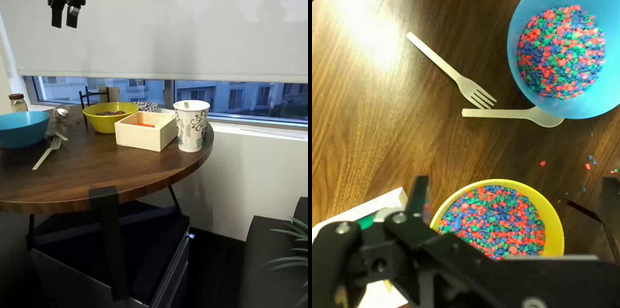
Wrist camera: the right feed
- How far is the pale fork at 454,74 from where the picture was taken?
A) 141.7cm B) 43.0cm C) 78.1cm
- B
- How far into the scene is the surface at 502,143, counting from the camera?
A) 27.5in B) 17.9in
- B
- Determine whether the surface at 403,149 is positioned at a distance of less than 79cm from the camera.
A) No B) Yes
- B
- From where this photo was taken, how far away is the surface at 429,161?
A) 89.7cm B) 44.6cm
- B
